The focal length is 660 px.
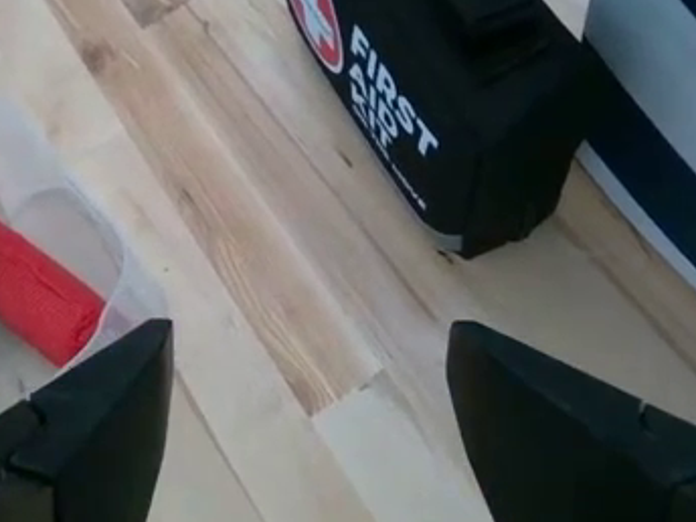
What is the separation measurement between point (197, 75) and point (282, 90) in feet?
0.181

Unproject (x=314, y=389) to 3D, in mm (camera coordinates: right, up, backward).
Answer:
(-17, -62, -324)

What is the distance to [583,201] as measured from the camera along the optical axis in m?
0.350

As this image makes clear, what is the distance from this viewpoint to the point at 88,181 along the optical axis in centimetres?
36.9

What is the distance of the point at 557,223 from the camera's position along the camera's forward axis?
0.346m

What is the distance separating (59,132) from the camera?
382 millimetres

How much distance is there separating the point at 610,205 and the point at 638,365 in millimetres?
80

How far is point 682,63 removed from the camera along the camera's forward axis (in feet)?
0.765

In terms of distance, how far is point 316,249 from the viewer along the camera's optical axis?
34.8cm

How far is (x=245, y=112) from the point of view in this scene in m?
0.379

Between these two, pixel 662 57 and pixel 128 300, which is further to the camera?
pixel 128 300

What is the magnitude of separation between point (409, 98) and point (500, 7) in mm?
45

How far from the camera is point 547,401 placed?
8.0 cm

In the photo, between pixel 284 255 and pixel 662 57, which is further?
pixel 284 255

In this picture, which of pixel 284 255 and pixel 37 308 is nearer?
pixel 37 308

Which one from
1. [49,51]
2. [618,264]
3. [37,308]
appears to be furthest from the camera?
[49,51]

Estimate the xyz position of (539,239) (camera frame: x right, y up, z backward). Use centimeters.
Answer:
(9.3, 1.1, -34.4)

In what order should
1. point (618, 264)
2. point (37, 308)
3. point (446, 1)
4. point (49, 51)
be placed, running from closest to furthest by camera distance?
point (446, 1) → point (37, 308) → point (618, 264) → point (49, 51)

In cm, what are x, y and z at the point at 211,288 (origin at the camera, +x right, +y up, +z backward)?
(-7.3, -1.5, -34.3)

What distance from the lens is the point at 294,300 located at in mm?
339

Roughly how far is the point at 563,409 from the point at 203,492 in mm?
267

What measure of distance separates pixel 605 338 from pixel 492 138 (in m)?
0.145

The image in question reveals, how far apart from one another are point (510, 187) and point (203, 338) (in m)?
0.169
